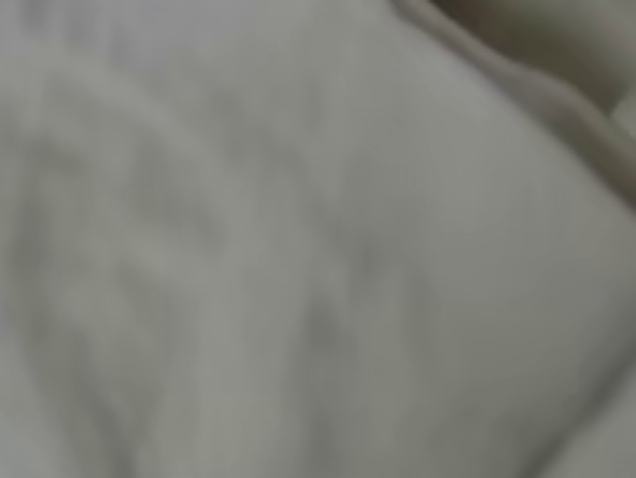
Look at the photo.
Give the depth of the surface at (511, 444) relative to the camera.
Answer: It's 9.6 cm away.
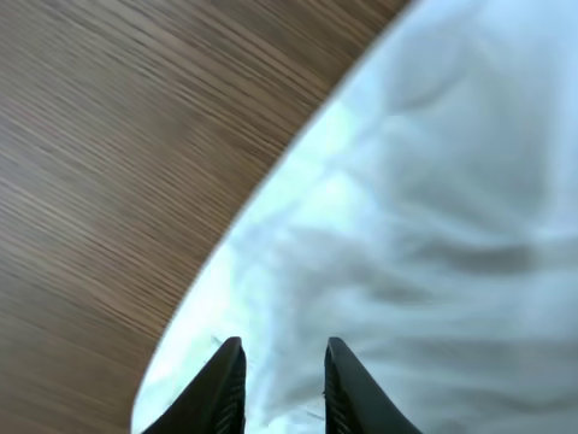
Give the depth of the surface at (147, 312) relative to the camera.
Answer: It's 17.3 cm away.
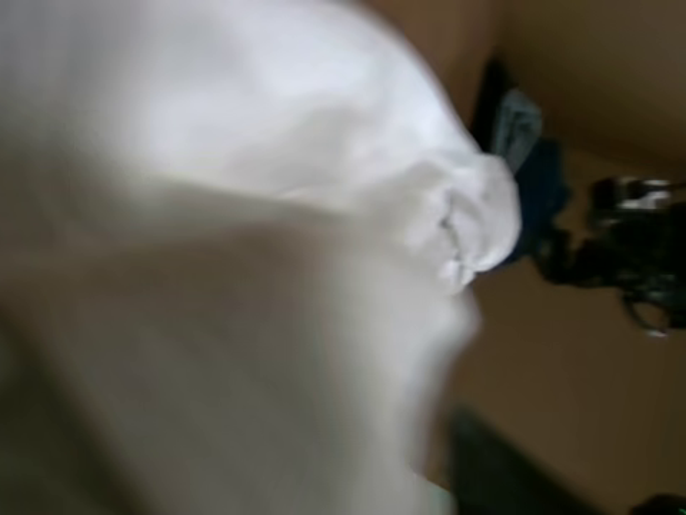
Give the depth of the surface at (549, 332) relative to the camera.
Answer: It's 96.6 cm away.
